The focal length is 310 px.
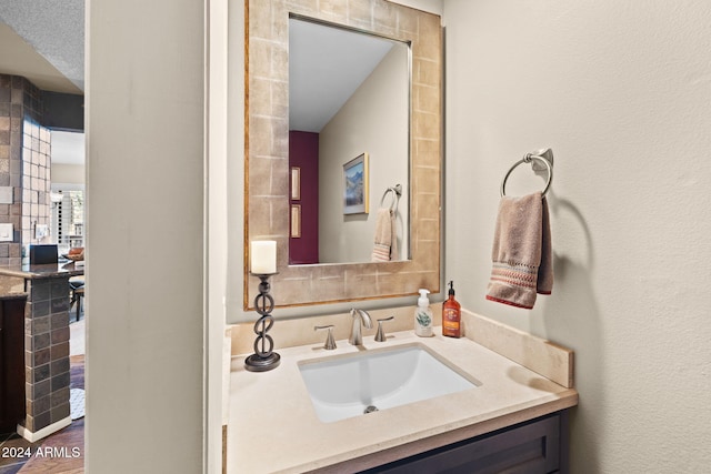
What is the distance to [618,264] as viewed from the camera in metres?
0.74

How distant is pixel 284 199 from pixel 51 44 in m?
2.03

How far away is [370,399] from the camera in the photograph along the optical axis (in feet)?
3.42

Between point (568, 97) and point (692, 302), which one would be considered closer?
point (692, 302)

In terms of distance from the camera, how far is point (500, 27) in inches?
41.6

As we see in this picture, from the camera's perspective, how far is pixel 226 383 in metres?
0.76

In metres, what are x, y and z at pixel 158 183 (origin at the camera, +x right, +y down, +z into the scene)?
(-0.23, -0.06, 0.35)

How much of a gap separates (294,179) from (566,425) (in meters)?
1.11

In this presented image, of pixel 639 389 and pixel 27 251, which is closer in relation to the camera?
pixel 639 389

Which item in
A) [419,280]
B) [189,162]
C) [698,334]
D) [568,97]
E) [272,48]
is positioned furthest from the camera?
[419,280]

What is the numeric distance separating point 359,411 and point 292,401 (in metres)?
0.30

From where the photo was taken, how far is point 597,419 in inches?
30.9

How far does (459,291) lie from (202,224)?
112 cm

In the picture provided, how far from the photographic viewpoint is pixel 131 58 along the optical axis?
0.34 metres

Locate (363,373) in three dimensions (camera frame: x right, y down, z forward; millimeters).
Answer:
(29, 476, 1069)

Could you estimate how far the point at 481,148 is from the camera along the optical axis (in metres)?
1.15

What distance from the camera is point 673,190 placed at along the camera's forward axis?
64 cm

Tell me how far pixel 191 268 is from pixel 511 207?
2.83 feet

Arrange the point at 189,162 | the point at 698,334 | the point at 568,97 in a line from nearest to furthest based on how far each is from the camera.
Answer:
1. the point at 189,162
2. the point at 698,334
3. the point at 568,97

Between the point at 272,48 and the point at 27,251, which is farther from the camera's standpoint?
the point at 27,251

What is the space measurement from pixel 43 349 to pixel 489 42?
9.07ft

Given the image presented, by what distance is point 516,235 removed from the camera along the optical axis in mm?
888

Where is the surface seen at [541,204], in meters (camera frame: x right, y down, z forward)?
(0.51, -0.09, 0.85)
